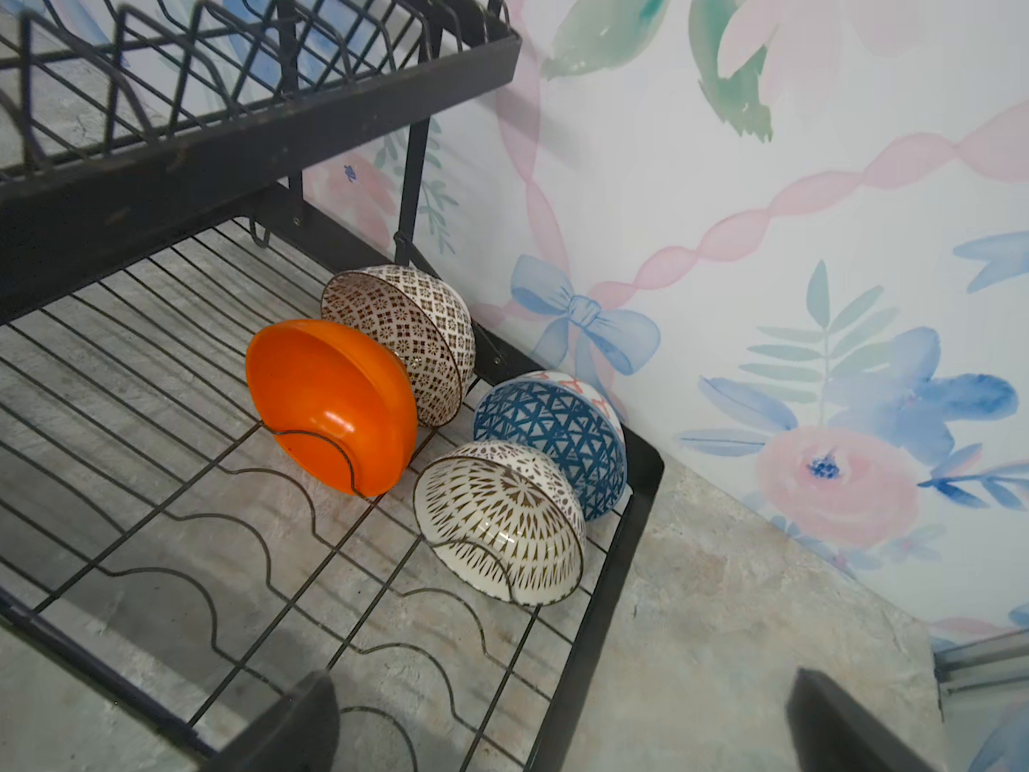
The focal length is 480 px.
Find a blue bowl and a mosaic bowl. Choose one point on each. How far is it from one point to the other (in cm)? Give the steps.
Blue bowl: pixel (554, 433), depth ~ 30.3 cm
Mosaic bowl: pixel (408, 331), depth ~ 30.0 cm
Gap in the image plane ~ 10.9 cm
Depth gap = 30.3 - 30.0 = 0.3 cm
Straight-line distance = sqrt(gap in the image plane**2 + depth gap**2) = sqrt(10.9**2 + 0.3**2) = 10.9 cm
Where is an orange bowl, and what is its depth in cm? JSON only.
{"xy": [331, 405], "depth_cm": 31.5}
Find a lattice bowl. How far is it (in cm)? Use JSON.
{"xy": [504, 522], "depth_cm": 33.9}
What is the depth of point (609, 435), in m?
0.313
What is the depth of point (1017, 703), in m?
0.444
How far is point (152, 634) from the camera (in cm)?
25.7
